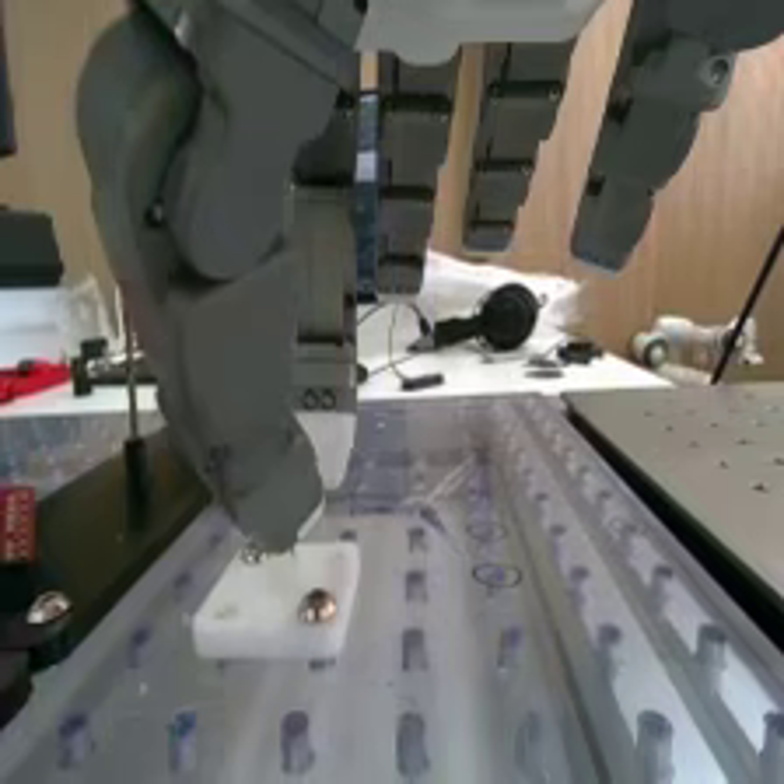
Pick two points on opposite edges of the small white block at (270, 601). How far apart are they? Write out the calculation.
Actual size ≈ 4.0 cm
Edge pixels: (203, 604), (350, 599)
Apparent size = √((350 − 203)² + (604 − 599)²) = 147 px
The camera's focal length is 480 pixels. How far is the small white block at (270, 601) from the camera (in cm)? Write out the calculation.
Distance from the camera = focal length × actual size / apparent size = 480 × 4.0 / 147 = 13.1 cm
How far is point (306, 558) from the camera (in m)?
0.15
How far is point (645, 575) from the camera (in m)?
0.14
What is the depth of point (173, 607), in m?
0.14
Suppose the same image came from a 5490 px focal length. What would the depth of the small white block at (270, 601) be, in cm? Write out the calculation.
Distance from the camera = focal length × actual size / apparent size = 5490 × 4.0 / 147 = 149.4 cm
